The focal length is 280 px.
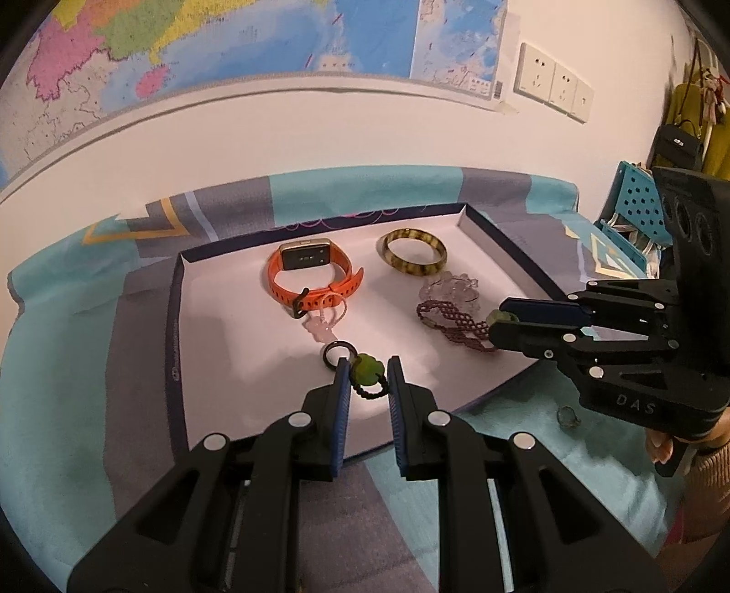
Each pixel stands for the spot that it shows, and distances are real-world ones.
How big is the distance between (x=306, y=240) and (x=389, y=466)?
0.176 meters

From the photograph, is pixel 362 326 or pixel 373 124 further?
pixel 373 124

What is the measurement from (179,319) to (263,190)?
0.163 metres

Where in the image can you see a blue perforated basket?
(634, 215)

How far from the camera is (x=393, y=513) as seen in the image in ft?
0.373

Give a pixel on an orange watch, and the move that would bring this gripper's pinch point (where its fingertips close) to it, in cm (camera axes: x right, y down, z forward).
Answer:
(315, 273), offset (-4.3, -5.2, 9.9)

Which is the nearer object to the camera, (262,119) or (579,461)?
(579,461)

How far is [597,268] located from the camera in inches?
11.58

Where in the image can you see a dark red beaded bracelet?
[456, 326]

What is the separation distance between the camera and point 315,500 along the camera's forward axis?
0.379ft

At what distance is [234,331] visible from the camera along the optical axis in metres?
0.181

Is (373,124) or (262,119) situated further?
(373,124)

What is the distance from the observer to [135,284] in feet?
0.647

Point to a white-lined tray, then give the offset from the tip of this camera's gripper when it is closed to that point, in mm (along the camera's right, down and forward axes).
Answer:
[205,329], offset (-117, -10, 48)

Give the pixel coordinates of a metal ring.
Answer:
(567,418)

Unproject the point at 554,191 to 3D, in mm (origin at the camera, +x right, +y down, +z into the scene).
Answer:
(372, -205, 440)

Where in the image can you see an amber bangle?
(414, 257)

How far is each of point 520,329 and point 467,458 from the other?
0.098m

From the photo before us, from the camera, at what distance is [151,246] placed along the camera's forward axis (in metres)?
0.242

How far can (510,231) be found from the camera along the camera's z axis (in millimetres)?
318

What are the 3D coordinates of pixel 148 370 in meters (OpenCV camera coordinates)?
(-0.154, 0.054, 0.148)

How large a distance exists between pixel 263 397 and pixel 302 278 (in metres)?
0.105

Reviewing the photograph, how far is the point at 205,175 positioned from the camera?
24.1 centimetres
